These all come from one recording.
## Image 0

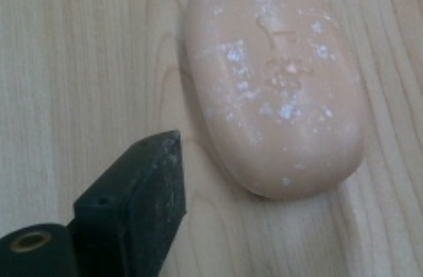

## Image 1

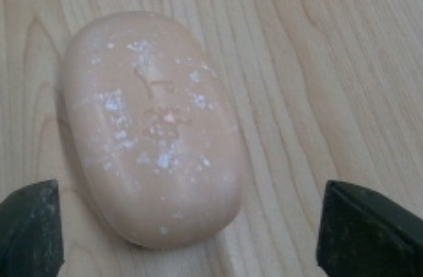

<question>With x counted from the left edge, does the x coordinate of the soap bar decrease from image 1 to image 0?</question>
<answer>no</answer>
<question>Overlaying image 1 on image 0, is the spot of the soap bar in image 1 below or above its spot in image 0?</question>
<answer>below</answer>
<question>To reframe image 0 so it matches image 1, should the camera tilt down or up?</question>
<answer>up</answer>
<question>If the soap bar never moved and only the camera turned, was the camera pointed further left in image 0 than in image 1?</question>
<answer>yes</answer>
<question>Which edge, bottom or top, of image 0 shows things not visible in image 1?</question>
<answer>bottom</answer>
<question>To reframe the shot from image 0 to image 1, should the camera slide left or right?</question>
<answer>right</answer>
